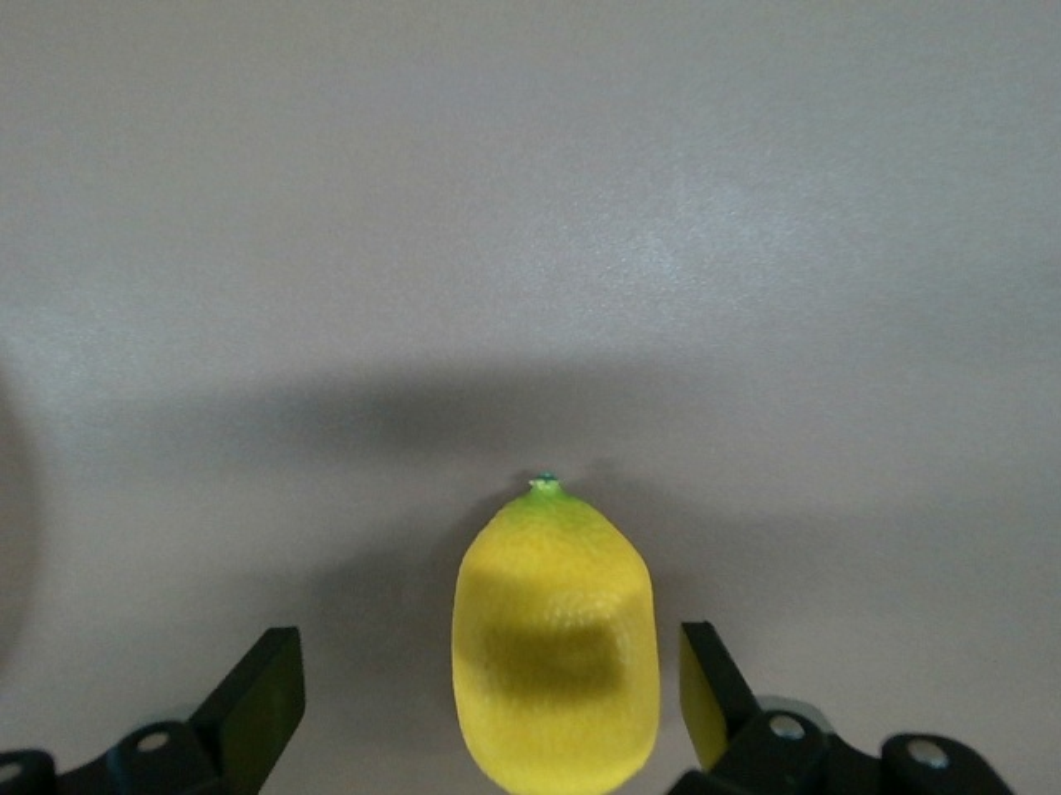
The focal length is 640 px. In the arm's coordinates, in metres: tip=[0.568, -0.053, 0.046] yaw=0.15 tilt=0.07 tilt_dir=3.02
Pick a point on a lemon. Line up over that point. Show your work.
Lemon: at (554, 621)
Where the gripper would land: (492, 630)
Offset right in the image ≈ 0.016 m
Offset up in the image ≈ 0.004 m
Image right, in the arm's axes = (cos(yaw), sin(yaw)) = (cos(0.15), sin(0.15)) = (0.989, 0.149)
Image up, in the arm's axes = (-sin(yaw), cos(yaw)) = (-0.149, 0.989)
Move = offset right * image right + offset up * image up = 0.016 * (0.989, 0.149) + 0.004 * (-0.149, 0.989) = (0.015, 0.006) m
Goal = tip + move = (0.568, -0.053) + (0.015, 0.006) = (0.583, -0.047) m
Length of the move = sqrt(0.015^2 + 0.006^2) = 0.016 m
Lined up to begin with (within 0.02 m)? 0.016 < 0.02, so yes
